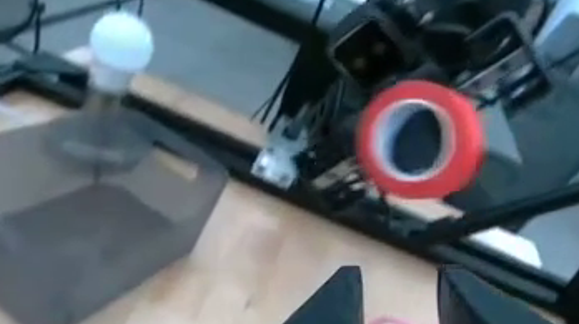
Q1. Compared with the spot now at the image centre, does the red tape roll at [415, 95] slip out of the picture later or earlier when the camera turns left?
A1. earlier

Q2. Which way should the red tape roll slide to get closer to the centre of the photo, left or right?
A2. left

